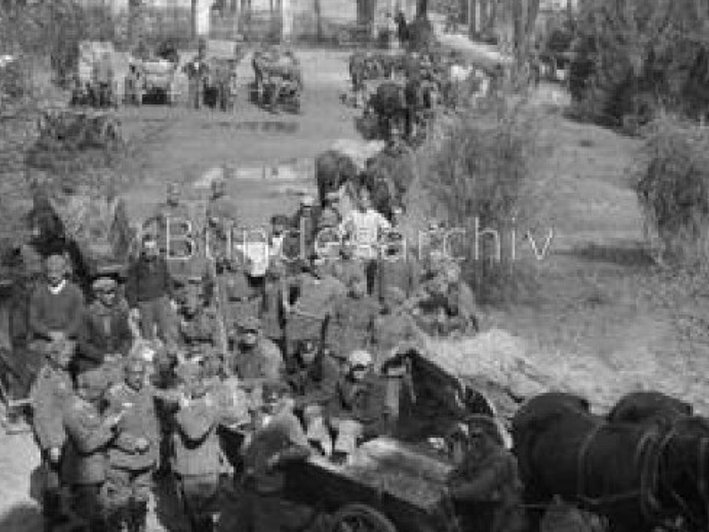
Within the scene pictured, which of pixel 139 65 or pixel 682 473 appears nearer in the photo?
pixel 682 473

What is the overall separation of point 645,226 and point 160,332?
796cm

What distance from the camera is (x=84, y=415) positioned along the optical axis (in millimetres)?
10411

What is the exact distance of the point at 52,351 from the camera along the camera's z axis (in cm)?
1153

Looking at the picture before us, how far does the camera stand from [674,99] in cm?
3371

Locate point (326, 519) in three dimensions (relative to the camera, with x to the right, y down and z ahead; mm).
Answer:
(-157, 1447, 10052)

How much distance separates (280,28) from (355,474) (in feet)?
134

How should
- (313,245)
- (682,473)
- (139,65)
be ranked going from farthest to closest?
(139,65) → (313,245) → (682,473)

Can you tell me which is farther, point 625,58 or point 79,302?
point 625,58

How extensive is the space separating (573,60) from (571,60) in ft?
1.76

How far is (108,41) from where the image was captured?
24.3 m

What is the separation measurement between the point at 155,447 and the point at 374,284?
503 cm

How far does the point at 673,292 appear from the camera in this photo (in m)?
14.8

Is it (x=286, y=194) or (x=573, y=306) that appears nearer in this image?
(x=573, y=306)

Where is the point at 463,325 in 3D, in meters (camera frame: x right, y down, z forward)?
(0.98, 0.54, 15.88)

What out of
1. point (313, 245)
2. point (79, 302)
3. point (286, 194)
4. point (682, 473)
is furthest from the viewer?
point (286, 194)

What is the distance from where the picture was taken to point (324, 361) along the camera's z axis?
42.6ft

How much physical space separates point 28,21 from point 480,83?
12.8 m

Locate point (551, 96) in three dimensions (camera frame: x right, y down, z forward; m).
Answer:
(4.25, -3.66, 37.87)

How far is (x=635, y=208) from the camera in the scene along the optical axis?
2506 centimetres

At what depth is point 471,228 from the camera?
61.2 feet

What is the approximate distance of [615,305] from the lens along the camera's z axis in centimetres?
1902

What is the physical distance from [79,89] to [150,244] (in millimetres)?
11128
